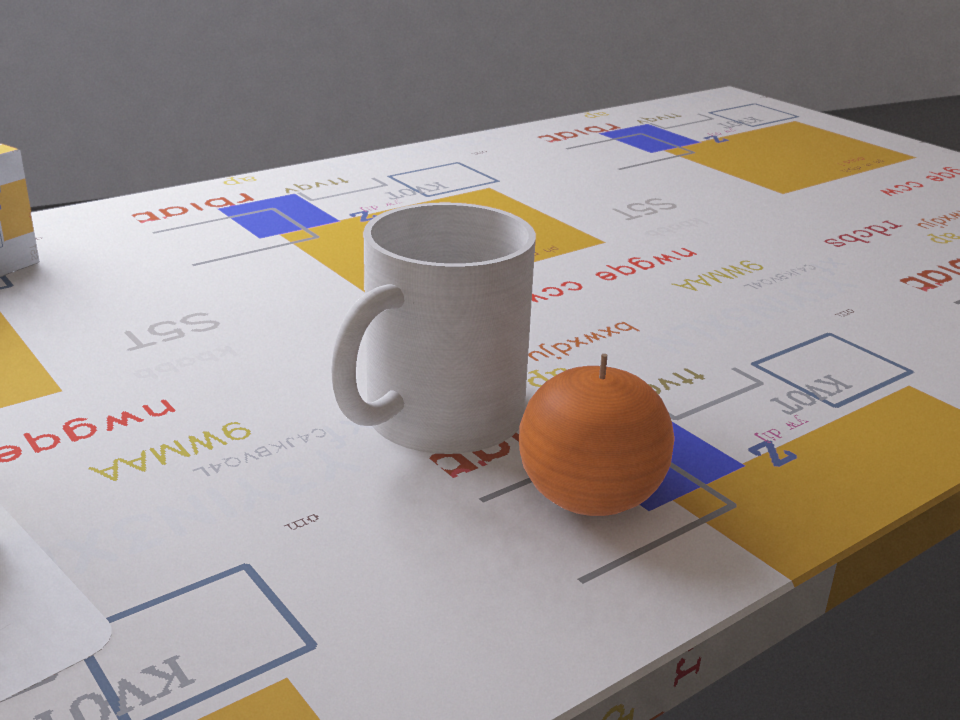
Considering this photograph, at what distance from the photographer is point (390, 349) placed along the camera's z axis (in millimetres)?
455

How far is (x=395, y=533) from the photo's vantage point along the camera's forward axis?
0.419m

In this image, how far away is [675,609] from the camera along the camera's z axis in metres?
0.386

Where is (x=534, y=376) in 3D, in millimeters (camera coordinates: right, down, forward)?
(27, 8, 535)

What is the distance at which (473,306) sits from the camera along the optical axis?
1.437ft

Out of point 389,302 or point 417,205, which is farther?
point 417,205

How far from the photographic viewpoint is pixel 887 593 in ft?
5.287

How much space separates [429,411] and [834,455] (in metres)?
0.183

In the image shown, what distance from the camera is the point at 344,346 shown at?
1.381 ft

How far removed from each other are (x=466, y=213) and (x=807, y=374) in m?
0.197

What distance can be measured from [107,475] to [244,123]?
277.5cm

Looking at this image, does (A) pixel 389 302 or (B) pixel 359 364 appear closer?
(A) pixel 389 302

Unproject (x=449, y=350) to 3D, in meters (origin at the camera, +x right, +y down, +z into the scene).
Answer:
(-0.013, -0.004, 0.446)

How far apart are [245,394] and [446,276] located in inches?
5.36

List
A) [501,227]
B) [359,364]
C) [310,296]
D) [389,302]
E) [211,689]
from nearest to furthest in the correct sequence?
1. [211,689]
2. [389,302]
3. [501,227]
4. [359,364]
5. [310,296]

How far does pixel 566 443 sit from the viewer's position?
404 mm

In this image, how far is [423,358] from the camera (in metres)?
0.449

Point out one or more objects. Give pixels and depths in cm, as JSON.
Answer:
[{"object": "mug", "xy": [440, 328], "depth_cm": 44.1}]
